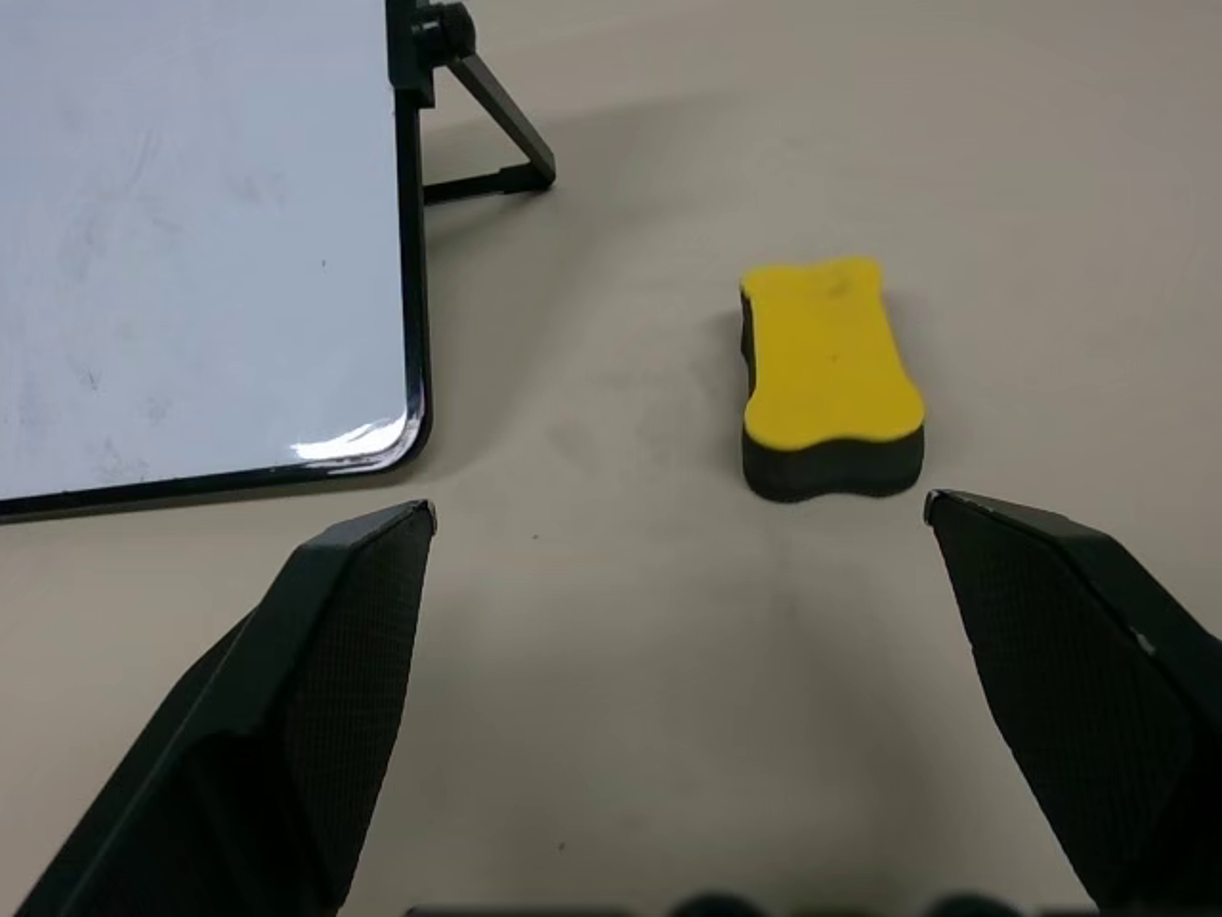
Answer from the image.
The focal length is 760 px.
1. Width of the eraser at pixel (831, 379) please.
3.3 cm
